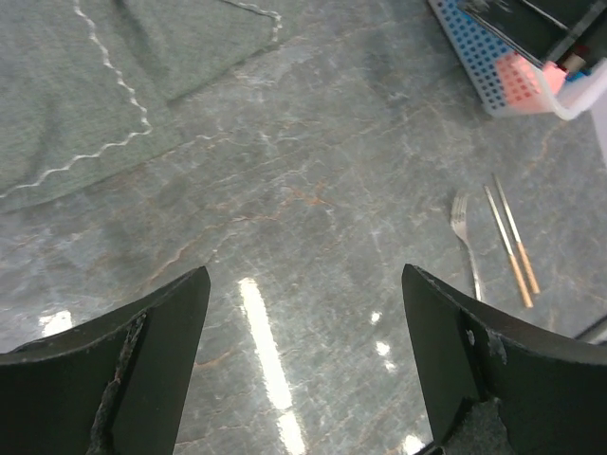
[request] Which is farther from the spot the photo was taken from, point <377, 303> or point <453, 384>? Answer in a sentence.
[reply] Seen from the camera, of point <377, 303> and point <453, 384> the further one is point <377, 303>.
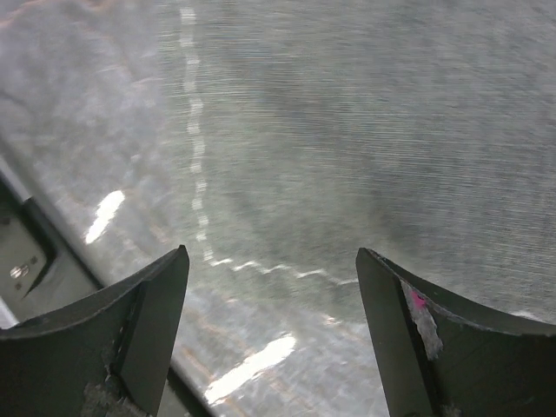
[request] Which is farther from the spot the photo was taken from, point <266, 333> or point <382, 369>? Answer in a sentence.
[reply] Seen from the camera, of point <266, 333> and point <382, 369> the further one is point <266, 333>.
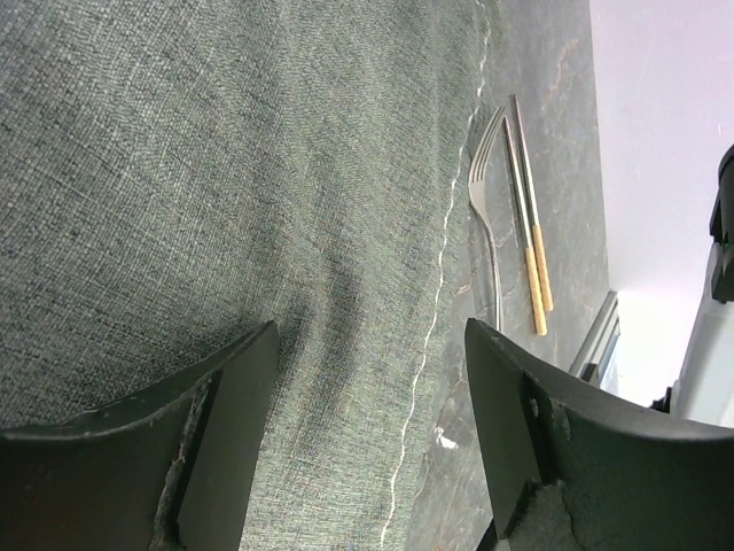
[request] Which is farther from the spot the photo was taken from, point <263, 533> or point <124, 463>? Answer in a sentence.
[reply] Seen from the camera, of point <263, 533> and point <124, 463> the further one is point <263, 533>.
